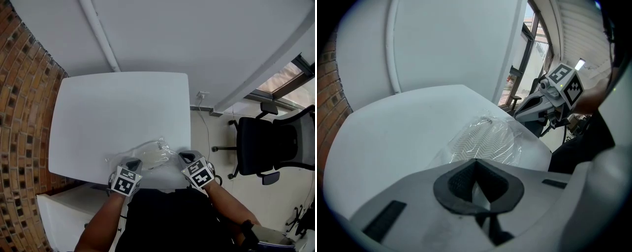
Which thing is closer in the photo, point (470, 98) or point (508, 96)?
point (470, 98)

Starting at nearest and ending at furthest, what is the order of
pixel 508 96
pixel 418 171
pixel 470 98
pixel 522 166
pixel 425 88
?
pixel 418 171
pixel 522 166
pixel 470 98
pixel 425 88
pixel 508 96

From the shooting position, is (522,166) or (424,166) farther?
(522,166)

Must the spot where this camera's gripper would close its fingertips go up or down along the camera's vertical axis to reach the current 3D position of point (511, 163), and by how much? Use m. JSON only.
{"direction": "down", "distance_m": 0.029}

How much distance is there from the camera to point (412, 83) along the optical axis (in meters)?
0.34

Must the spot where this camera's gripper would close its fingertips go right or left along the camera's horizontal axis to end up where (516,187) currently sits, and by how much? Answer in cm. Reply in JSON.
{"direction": "right", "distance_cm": 2.4}

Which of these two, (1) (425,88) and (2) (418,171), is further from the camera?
(1) (425,88)

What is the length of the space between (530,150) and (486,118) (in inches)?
6.03

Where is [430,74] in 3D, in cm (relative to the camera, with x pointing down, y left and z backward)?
(-32.1, 28.5, -37.8)

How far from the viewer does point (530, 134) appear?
209mm

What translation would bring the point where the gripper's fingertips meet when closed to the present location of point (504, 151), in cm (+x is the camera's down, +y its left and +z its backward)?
(0.5, -5.5, -3.8)

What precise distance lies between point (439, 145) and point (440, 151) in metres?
0.01

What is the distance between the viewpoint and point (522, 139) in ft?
0.61

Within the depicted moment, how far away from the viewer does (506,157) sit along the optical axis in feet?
0.47

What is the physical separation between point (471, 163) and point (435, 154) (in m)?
0.08

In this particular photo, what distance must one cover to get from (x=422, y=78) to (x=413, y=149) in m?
0.47

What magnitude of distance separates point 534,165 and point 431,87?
56.2cm

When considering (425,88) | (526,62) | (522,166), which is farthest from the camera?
(526,62)

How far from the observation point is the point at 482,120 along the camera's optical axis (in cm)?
21.7

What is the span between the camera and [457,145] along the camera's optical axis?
144mm

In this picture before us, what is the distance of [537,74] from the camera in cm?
178.2

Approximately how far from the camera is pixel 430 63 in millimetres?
336

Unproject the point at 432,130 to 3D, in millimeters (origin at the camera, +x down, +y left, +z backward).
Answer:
(14, 100, -162)

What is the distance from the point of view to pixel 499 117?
245mm

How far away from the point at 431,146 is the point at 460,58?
0.57m

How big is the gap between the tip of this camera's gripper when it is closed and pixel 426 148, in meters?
0.10

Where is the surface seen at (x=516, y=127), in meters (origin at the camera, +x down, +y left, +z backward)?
(0.010, -0.131, -0.219)
